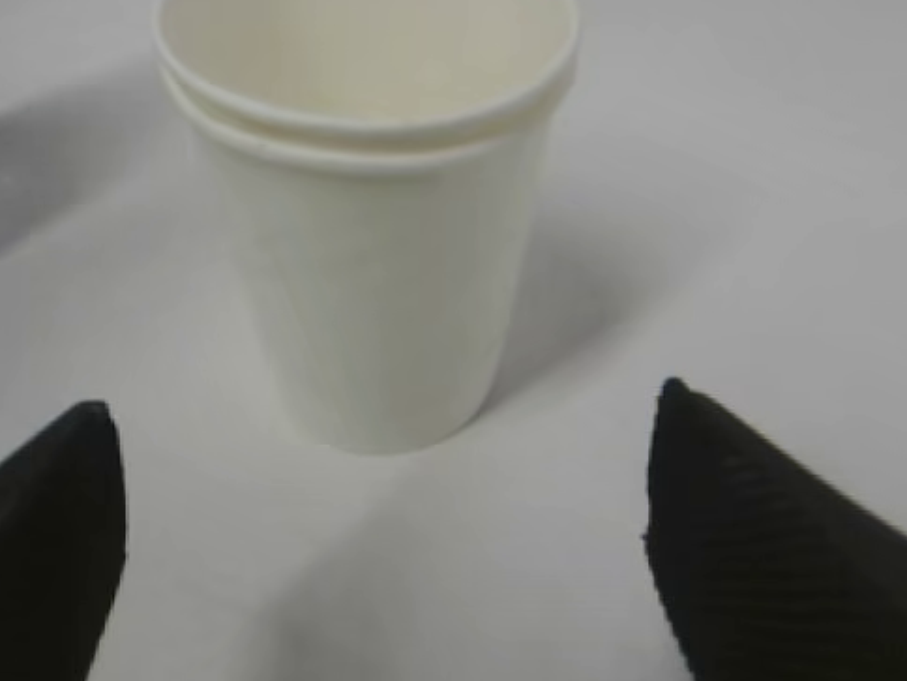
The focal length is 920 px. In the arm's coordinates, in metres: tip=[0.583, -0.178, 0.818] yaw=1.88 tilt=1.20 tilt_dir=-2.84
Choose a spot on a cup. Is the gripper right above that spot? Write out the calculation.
Cup: at (381, 218)
Spot straight below the gripper: (376, 642)
Error right in the image ≈ 0.000 m
Error up in the image ≈ 0.036 m
Image right, in the arm's axes = (cos(yaw), sin(yaw)) = (cos(1.88), sin(1.88)) = (-0.304, 0.953)
Image up, in the arm's axes = (-sin(yaw), cos(yaw)) = (-0.953, -0.304)
Move = error right · image right + error up · image up = 0.000 · (-0.304, 0.953) + 0.036 · (-0.953, -0.304) = (-0.034, -0.011) m
Goal = tip + move = (0.583, -0.178) + (-0.034, -0.011) = (0.549, -0.189) m
Length of the move = √((-0.034)² + (-0.011)²) = 0.036 m
Lined up (within 0.02 m)? 0.036 ≥ 0.02, so no
